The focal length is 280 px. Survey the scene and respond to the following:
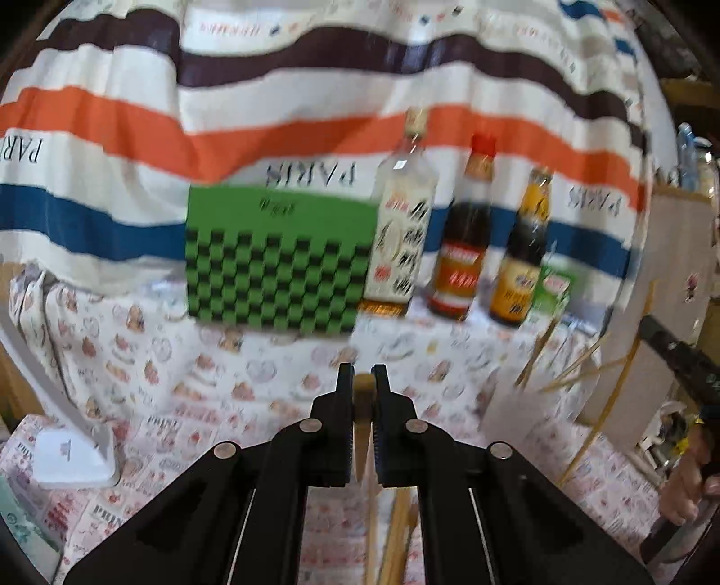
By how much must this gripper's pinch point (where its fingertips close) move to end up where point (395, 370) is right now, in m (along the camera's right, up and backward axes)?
(0.046, -0.053, -0.206)

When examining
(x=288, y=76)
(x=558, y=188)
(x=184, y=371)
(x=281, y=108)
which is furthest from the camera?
(x=558, y=188)

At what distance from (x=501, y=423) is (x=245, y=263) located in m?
0.381

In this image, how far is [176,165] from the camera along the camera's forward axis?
235mm

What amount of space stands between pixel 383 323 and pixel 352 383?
0.215 metres

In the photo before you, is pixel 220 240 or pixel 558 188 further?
pixel 558 188

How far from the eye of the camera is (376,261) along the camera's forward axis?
0.313 m

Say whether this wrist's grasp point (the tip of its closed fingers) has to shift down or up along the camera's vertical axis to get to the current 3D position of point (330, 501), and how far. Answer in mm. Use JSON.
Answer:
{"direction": "down", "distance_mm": 169}

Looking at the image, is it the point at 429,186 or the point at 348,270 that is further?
the point at 429,186

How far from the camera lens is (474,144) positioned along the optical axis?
0.970ft

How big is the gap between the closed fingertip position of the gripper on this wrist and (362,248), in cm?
14.3

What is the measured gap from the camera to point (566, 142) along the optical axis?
30.5 centimetres

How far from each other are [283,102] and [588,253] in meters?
0.495

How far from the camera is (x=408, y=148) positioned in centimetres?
28.2

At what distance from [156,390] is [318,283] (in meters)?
0.263

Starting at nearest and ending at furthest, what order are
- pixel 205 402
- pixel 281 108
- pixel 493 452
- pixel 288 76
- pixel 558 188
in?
1. pixel 493 452
2. pixel 288 76
3. pixel 281 108
4. pixel 205 402
5. pixel 558 188

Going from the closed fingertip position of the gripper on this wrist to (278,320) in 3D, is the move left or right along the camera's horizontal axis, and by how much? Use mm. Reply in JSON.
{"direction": "left", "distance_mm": 78}

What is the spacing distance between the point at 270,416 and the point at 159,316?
18.8 cm

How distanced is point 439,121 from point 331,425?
0.357 metres

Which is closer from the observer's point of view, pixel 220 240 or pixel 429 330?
pixel 220 240

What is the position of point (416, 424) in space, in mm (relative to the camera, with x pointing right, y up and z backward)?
(18, -39, -80)

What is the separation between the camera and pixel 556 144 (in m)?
0.302

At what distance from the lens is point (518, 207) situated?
1.099ft

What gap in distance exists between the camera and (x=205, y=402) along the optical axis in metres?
0.305

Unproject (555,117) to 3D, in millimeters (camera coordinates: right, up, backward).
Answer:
(309, 287, -277)

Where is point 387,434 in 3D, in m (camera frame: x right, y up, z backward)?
(0.009, -0.043, -0.080)

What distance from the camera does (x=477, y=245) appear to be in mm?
326
